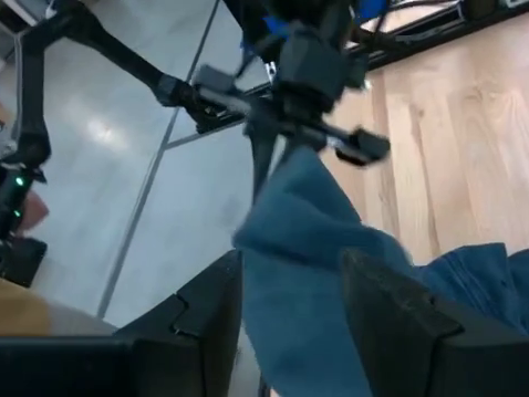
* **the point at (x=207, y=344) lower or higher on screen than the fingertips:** lower
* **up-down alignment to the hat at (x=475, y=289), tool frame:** 15.6 cm down
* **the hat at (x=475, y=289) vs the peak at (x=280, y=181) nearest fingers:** the peak
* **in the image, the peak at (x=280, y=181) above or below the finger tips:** above
